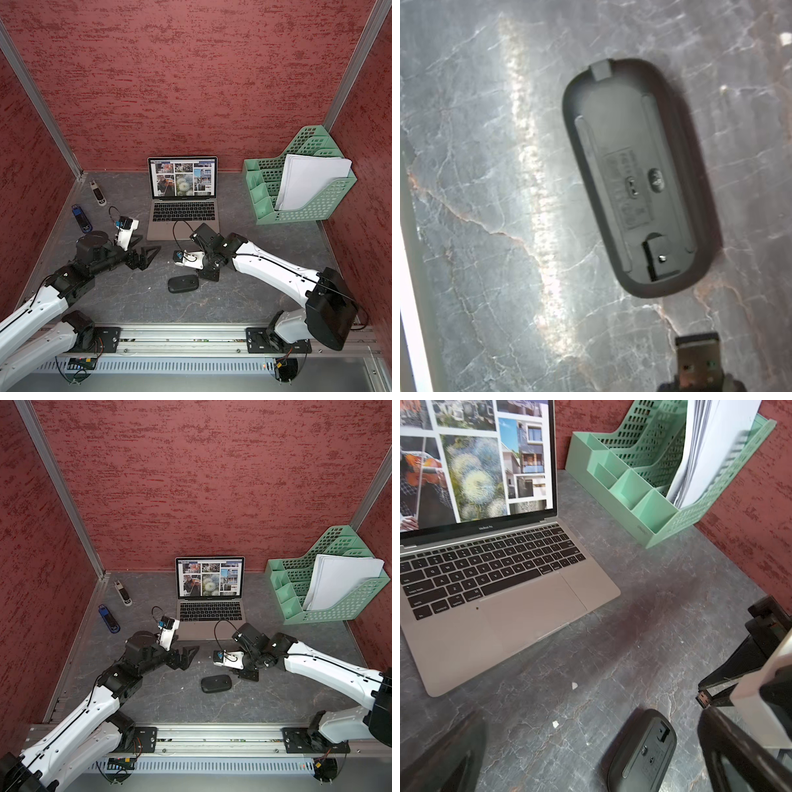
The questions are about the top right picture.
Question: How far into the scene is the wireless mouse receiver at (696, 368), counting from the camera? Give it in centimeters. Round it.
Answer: 9 centimeters

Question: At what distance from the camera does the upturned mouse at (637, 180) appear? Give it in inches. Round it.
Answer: 6 inches

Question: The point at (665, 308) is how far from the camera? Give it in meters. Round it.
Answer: 0.19 meters

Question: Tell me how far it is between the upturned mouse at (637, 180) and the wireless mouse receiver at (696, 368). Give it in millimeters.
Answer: 89 millimeters

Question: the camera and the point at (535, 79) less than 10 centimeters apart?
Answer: No

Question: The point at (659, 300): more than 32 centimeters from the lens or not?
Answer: No

